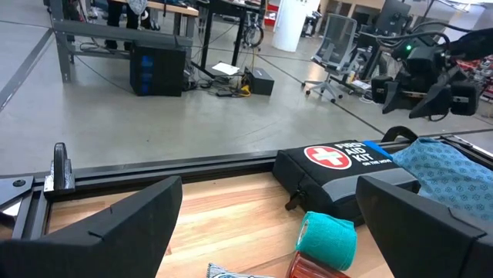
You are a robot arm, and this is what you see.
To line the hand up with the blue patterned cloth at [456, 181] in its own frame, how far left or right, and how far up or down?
right 0.332 m and down 0.146 m
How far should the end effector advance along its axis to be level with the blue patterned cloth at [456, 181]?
0.266 m
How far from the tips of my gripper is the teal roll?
0.177 m
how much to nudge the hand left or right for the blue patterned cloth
right 0.332 m
